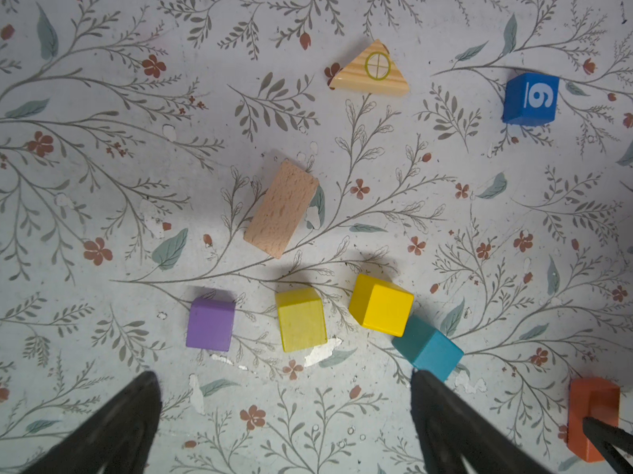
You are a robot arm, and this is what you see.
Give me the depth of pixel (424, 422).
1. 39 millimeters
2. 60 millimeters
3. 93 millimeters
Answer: 3
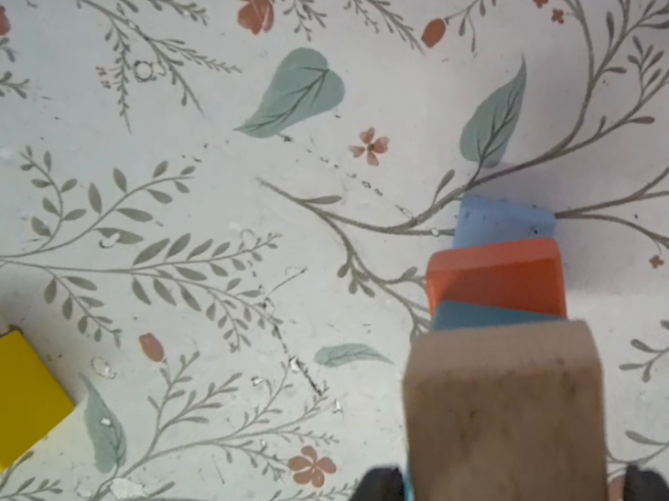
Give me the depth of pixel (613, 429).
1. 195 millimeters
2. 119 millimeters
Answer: 1
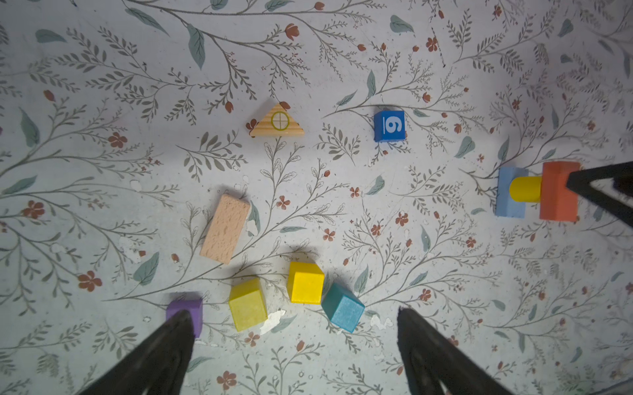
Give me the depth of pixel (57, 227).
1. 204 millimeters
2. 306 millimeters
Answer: 1
